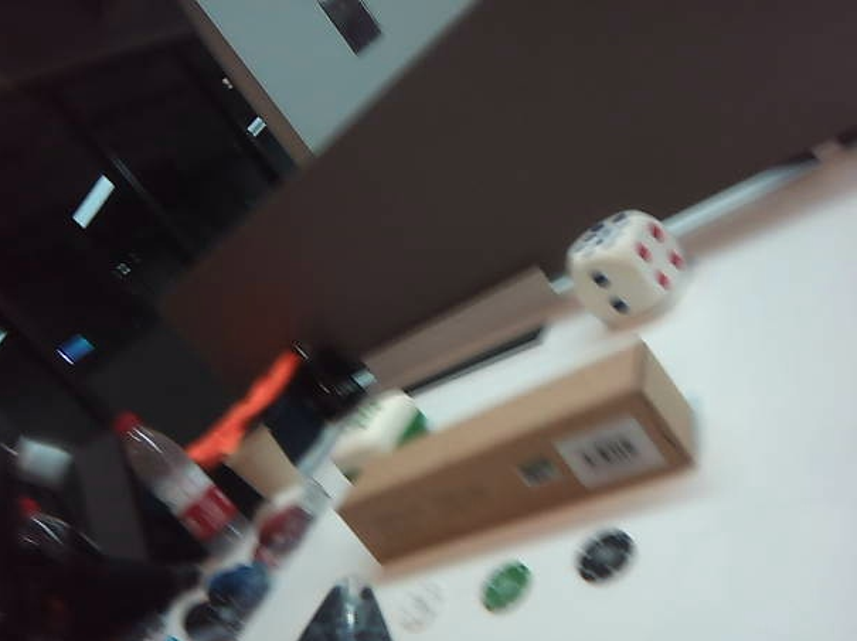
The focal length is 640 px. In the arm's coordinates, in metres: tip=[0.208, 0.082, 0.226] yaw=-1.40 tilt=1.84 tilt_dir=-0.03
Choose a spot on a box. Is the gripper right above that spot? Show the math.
Box: at (517, 467)
Where the gripper would land: below the picture
Error right in the picture ≈ -0.014 m
Error up in the picture ≈ 0.350 m
Picture right, in the arm's axes = (cos(yaw), sin(yaw)) = (cos(-1.40), sin(-1.40)) = (0.170, -0.985)
Picture up, in the arm's axes = (-sin(yaw), cos(yaw)) = (0.985, 0.170)
Move = error right × picture right + error up × picture up = -0.014 × (0.170, -0.985) + 0.350 × (0.985, 0.170) = (0.342, 0.073) m
Target = tip + move = (0.208, 0.082) + (0.342, 0.073) = (0.550, 0.155) m
Length of the move = √(0.342² + 0.073²) = 0.350 m
Lined up (within 0.02 m)? 0.350 ≥ 0.02, so no
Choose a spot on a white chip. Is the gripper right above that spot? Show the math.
White chip: at (424, 602)
Where the gripper would land: below the picture
Error right in the picture ≈ -0.131 m
Error up in the picture ≈ 0.347 m
Picture right, in the arm's axes = (cos(yaw), sin(yaw)) = (cos(-1.40), sin(-1.40)) = (0.170, -0.985)
Picture up, in the arm's axes = (-sin(yaw), cos(yaw)) = (0.985, 0.170)
Move = error right × picture right + error up × picture up = -0.131 × (0.170, -0.985) + 0.347 × (0.985, 0.170) = (0.320, 0.188) m
Target = tip + move = (0.208, 0.082) + (0.320, 0.188) = (0.528, 0.270) m
Length of the move = √(0.320² + 0.188²) = 0.371 m
Lined up (within 0.02 m)? 0.371 ≥ 0.02, so no
